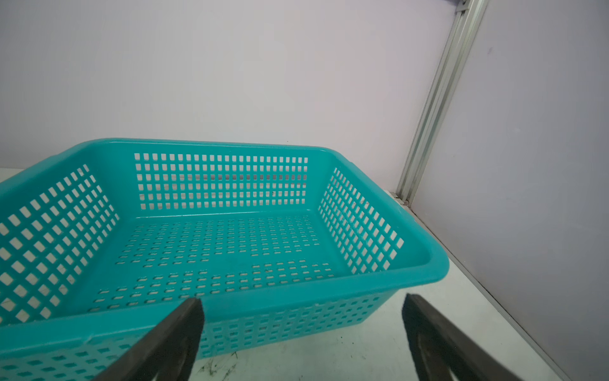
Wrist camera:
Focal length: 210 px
* **the teal basket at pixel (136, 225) offset left or right of the gripper (meters):** left: 0.228
* **estimated depth of the teal basket (meters):** 0.300
